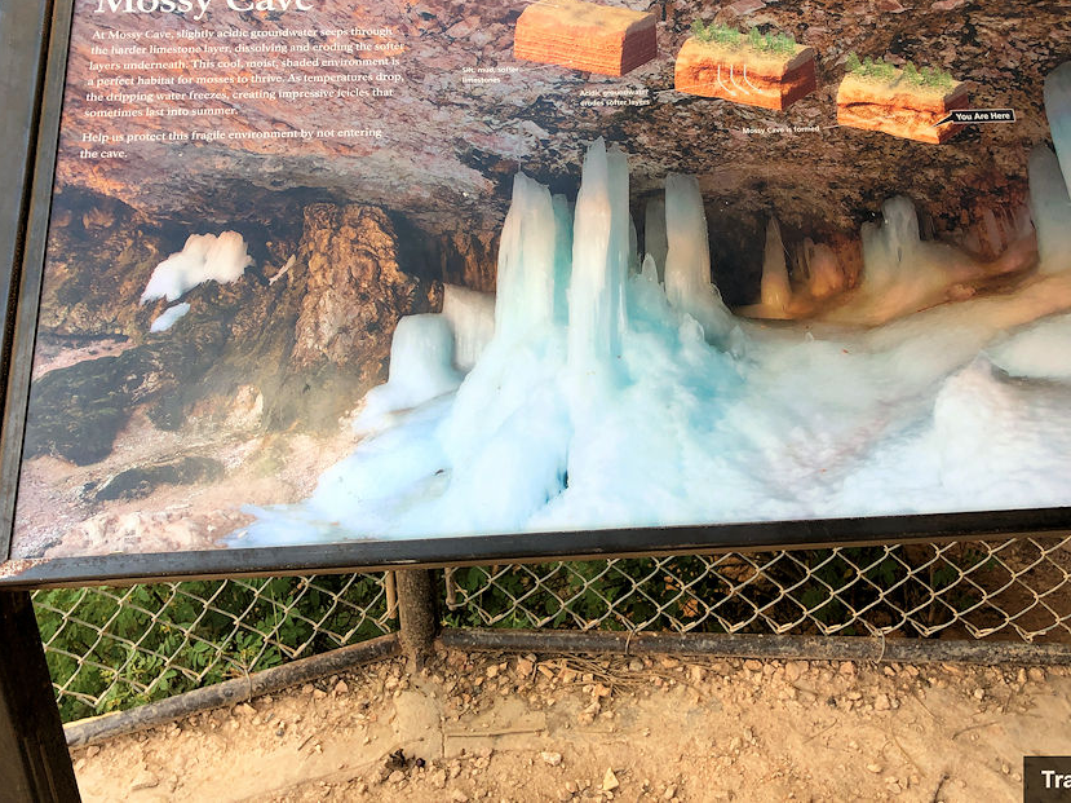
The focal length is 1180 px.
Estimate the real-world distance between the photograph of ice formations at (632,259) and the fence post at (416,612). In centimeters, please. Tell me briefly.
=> Straight-line distance, the photograph of ice formations at (632,259) to the fence post at (416,612): 59.3 cm.
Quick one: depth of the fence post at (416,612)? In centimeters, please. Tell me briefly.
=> The estimated depth of the fence post at (416,612) from the camera is 137.8 cm.
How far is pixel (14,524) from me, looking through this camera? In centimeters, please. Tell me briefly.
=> The z-distance from the camera to pixel (14,524) is 87.7 cm.
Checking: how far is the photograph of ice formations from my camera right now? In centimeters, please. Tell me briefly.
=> The camera sees the photograph of ice formations at a depth of 100.4 cm.
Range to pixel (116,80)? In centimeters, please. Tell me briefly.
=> Pixel (116,80) appears at a camera distance of 96.9 cm.
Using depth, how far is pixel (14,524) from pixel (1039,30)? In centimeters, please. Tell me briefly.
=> The estimated distance from pixel (1039,30) to pixel (14,524) is 92.7 cm.
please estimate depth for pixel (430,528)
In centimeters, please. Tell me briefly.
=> The camera sees pixel (430,528) at a depth of 90.7 cm.
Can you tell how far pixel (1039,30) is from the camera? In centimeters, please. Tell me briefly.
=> Pixel (1039,30) appears at a camera distance of 104.1 cm.
